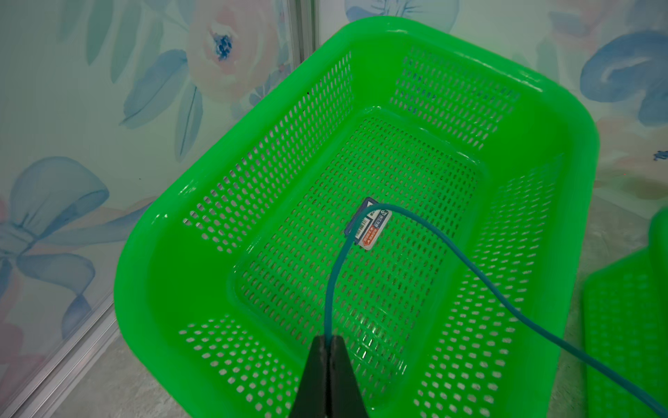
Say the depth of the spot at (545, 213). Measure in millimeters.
192 millimeters.
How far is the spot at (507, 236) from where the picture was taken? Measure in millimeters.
216 millimeters.
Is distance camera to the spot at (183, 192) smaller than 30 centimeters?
Yes.
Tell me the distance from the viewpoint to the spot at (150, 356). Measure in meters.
0.134 meters.
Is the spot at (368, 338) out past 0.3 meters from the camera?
No.
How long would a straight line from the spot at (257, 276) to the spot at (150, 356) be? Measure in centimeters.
10.9 centimeters.
